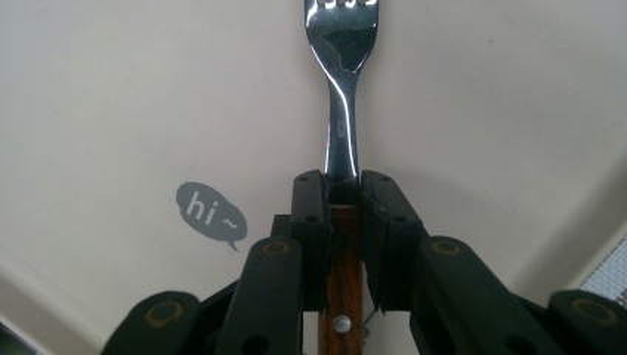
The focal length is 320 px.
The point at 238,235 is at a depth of 12.8 cm.
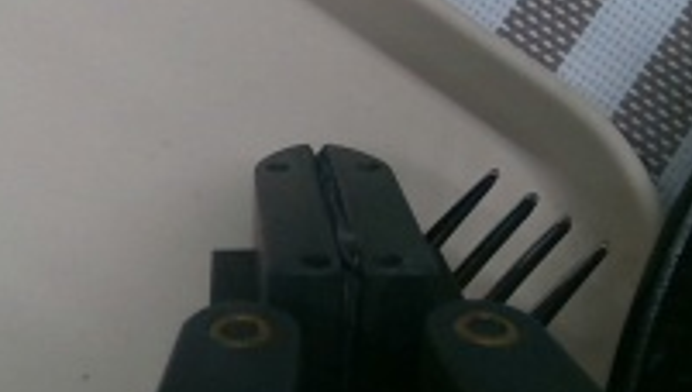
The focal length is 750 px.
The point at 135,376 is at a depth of 11.1 cm.
